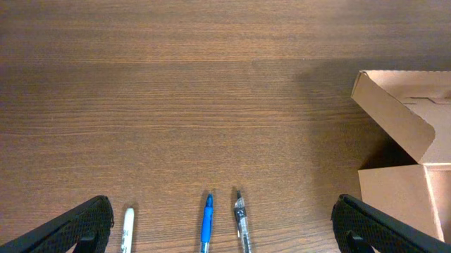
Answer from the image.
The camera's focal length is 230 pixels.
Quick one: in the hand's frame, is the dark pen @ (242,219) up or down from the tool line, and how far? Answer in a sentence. Go 15.8 cm down.
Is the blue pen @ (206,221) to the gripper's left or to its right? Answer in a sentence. I'm going with left.
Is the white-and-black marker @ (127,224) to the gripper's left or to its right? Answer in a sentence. I'm going with left.
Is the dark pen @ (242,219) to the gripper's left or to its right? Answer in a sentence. I'm going with right.
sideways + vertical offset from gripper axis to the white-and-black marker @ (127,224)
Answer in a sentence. It's 12.0 cm left and 15.6 cm down.
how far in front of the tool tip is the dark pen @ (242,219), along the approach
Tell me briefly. Around 13.5 cm to go.
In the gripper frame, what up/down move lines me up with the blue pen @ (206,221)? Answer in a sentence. Move 15.6 cm down.
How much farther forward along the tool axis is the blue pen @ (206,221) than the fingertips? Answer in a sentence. That'd be 13.0 cm.
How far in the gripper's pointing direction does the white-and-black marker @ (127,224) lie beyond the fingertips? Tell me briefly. 12.5 cm in the pointing direction.
